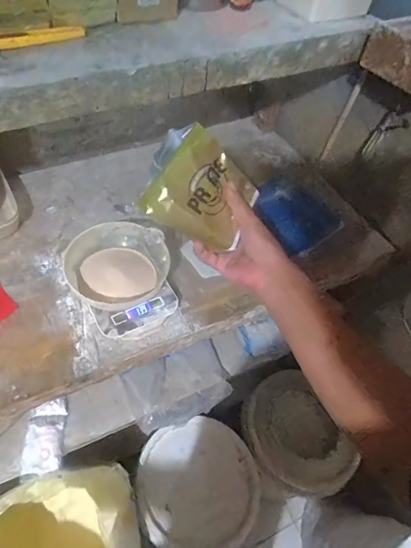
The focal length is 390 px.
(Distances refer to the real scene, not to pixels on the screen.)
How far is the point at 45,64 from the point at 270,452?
3.457 ft

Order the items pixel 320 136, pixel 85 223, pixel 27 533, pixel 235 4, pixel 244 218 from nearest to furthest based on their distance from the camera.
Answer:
pixel 244 218
pixel 235 4
pixel 85 223
pixel 320 136
pixel 27 533

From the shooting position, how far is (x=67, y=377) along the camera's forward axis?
23.15 inches

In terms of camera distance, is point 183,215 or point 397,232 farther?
point 397,232

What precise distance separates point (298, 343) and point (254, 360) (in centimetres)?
54.9

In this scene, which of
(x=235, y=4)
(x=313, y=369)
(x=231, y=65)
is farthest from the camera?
(x=235, y=4)

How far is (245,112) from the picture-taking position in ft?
3.305

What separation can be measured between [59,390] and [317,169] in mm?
753

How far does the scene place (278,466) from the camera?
1103mm

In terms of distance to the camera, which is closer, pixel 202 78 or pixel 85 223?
pixel 202 78

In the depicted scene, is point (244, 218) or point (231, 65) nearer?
point (244, 218)

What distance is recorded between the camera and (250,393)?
112.4 cm

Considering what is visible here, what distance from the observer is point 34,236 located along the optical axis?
0.743 m

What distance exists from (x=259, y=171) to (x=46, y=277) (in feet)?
1.725

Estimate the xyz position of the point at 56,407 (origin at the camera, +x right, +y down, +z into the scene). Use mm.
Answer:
(-338, 299, 875)

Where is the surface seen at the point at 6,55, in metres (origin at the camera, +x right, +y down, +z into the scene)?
(-0.281, -0.308, 0.507)

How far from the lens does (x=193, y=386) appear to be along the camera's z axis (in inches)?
36.23

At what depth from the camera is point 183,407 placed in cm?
87.3

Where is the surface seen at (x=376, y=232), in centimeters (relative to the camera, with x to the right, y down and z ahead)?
(35.7, -9.1, 85.9)

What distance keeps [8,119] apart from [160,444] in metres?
0.865

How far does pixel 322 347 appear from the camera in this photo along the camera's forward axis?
46.4 cm

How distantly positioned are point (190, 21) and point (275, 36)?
14.4 centimetres

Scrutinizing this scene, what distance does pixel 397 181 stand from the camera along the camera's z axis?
31.30 inches
